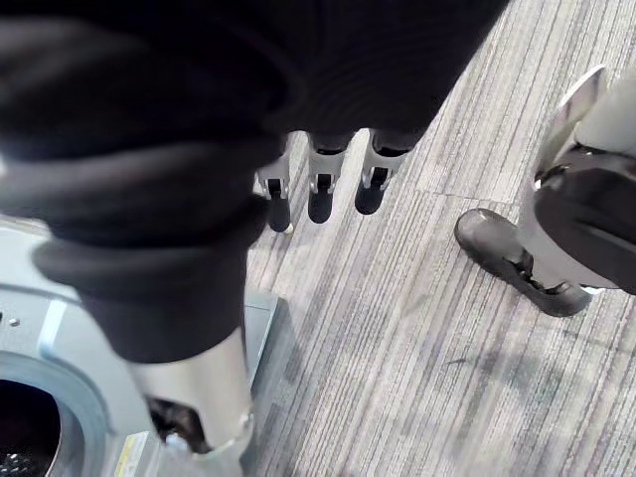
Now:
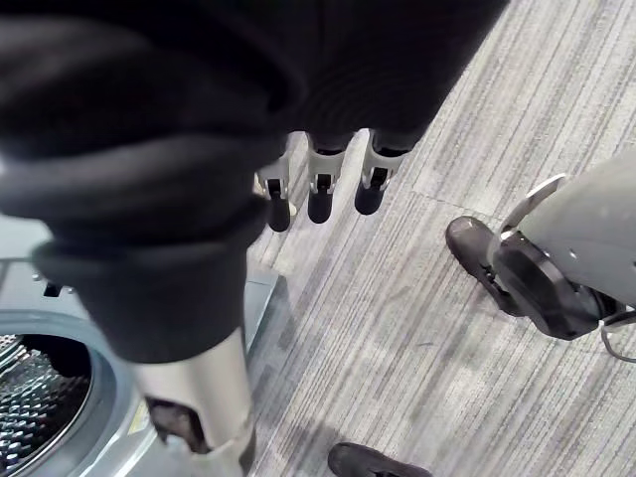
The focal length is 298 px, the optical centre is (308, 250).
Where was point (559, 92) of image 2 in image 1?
[565, 65]
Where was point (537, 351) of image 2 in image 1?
[597, 356]
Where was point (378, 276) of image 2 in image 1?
[389, 287]
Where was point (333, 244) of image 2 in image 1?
[336, 257]
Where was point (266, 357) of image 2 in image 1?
[272, 394]
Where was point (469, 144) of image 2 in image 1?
[474, 130]
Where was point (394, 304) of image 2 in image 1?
[411, 317]
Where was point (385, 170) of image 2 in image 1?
on the gripper
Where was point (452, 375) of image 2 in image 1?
[495, 396]
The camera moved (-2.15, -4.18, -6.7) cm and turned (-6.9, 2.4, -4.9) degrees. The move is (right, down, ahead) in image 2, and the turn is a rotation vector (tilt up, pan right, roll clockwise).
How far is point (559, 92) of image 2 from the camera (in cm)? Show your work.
In image 1: (565, 65)
Lens distortion: too large to triangulate
Depth by eye ≈ 50.5 cm
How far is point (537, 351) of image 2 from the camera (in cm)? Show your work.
In image 1: (597, 356)
Lens distortion: too large to triangulate
Depth by eye ≈ 48.4 cm
